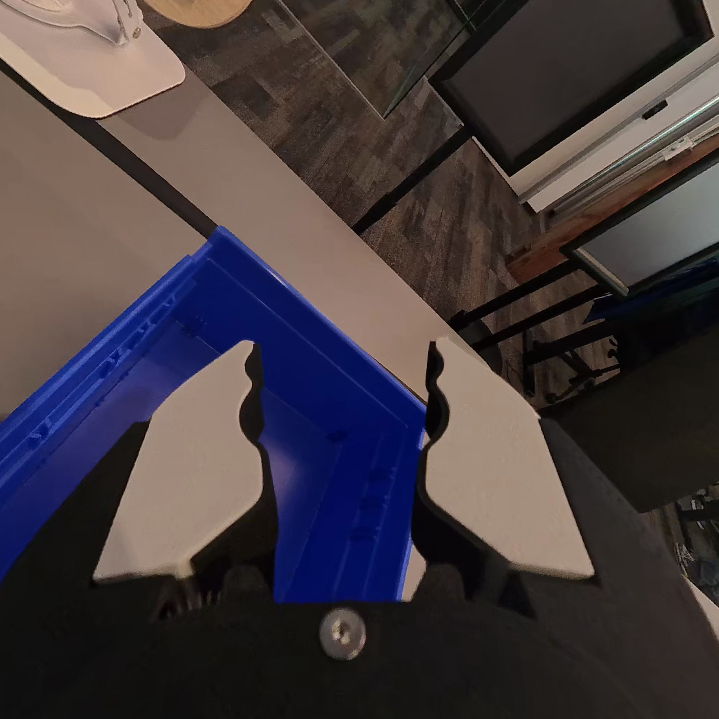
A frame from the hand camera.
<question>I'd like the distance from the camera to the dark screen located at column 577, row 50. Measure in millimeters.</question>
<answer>about 601 millimeters</answer>
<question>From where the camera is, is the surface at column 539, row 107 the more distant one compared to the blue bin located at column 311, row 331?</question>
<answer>yes</answer>
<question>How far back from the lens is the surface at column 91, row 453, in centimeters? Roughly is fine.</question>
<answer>about 24 centimeters</answer>
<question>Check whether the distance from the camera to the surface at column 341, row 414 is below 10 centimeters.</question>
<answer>no</answer>
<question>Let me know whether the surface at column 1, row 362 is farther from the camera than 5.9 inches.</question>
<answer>yes</answer>
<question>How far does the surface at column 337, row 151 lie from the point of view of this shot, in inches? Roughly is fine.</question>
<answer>about 77 inches</answer>
